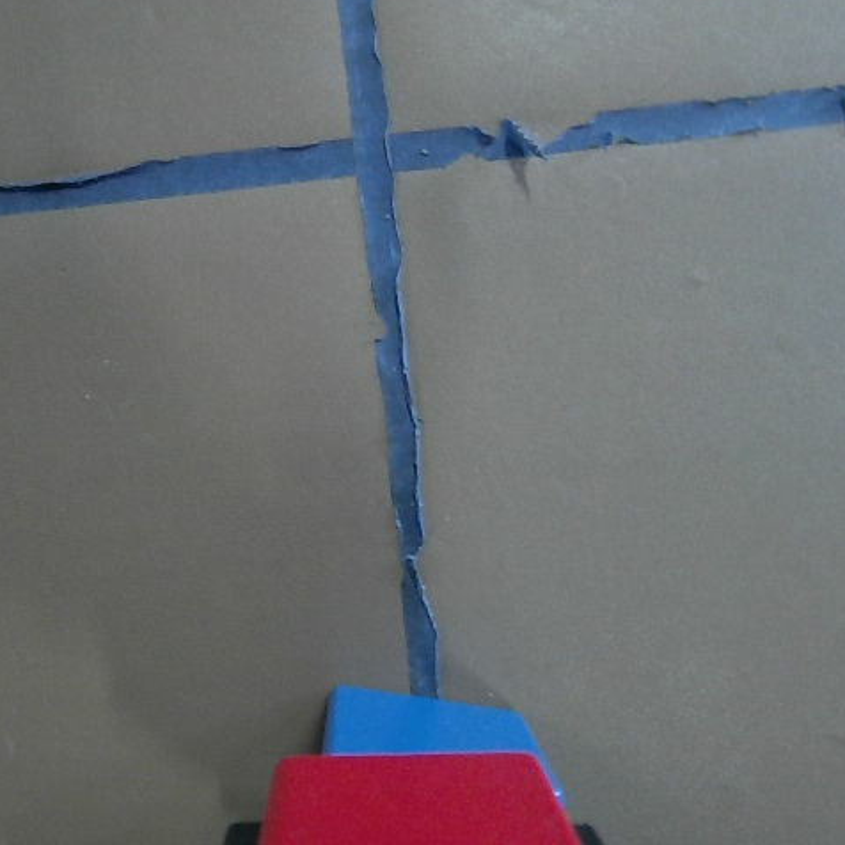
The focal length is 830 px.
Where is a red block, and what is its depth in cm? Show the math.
Position in the image: (430, 799)
Opposite edges: (270, 798), (556, 798)
Apparent size = 556 - 270 = 286 px
Actual size: about 4.9 cm
Distance = focal length * actual size / apparent size = 830 * 4.9 / 286 = 14.2 cm
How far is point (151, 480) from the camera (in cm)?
21.3
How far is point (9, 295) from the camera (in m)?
0.21
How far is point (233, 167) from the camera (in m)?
0.21
